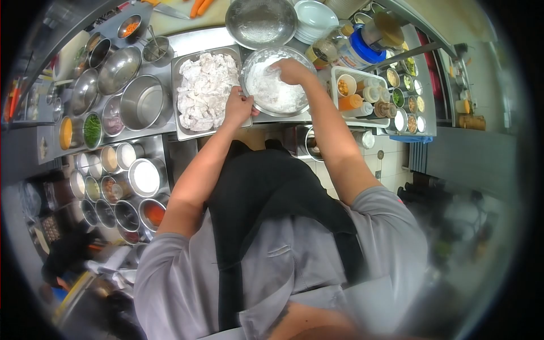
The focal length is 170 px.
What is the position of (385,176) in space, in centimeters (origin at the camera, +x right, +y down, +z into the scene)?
(149.5, 17.5, 177.3)

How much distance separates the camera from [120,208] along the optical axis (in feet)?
2.03

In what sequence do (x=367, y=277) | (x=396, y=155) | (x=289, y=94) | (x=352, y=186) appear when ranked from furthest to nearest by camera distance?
(x=396, y=155) → (x=289, y=94) → (x=352, y=186) → (x=367, y=277)

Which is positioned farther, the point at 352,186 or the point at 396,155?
the point at 396,155

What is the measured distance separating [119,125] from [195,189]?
507 mm

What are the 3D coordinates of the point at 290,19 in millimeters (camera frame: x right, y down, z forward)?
(99, -551, 495)

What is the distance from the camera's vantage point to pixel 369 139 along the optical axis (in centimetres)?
142.2

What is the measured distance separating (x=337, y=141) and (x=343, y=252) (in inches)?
10.90

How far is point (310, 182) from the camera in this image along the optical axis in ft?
0.99

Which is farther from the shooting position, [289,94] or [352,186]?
[289,94]

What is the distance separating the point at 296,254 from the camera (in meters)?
0.20

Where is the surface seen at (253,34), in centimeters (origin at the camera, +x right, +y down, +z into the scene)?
(-4.5, -50.8, 55.4)

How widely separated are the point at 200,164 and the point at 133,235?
3.100ft

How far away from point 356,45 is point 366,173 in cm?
44.9

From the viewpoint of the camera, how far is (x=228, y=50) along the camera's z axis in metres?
0.56

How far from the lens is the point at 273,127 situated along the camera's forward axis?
1446mm

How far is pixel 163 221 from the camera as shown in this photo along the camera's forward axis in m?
0.31

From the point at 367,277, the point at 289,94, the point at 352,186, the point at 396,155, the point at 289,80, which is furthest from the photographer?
the point at 396,155

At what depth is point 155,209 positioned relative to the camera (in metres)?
0.63

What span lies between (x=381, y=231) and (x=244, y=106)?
43.3 centimetres

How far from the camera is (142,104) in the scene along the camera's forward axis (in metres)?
0.52

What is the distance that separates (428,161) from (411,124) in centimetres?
123.5

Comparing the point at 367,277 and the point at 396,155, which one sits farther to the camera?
the point at 396,155
